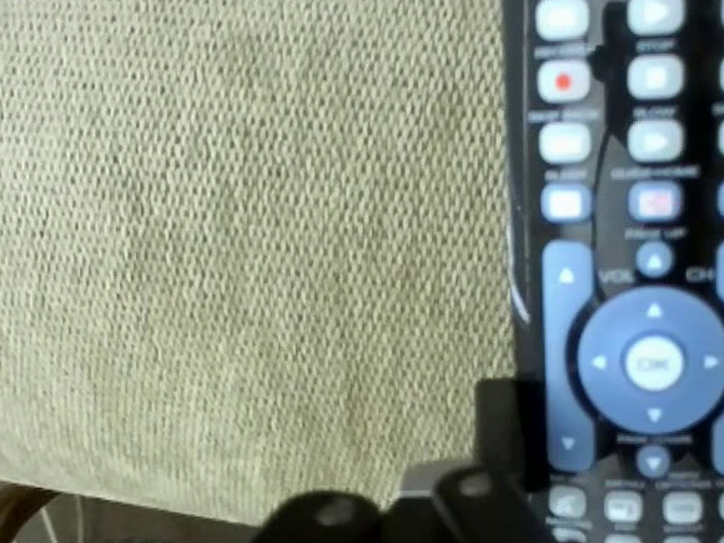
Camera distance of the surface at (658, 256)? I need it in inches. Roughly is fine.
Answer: The surface at (658, 256) sits about 6 in away.
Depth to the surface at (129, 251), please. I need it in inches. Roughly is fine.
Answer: Estimated at 12 in.
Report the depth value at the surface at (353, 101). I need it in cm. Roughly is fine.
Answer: The camera is 27 cm from the surface at (353, 101).
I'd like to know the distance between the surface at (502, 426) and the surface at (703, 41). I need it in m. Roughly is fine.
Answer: It's about 0.07 m.
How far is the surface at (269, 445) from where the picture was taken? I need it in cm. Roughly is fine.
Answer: 31 cm from the camera.
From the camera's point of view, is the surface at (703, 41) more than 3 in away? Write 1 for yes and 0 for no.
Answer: 1
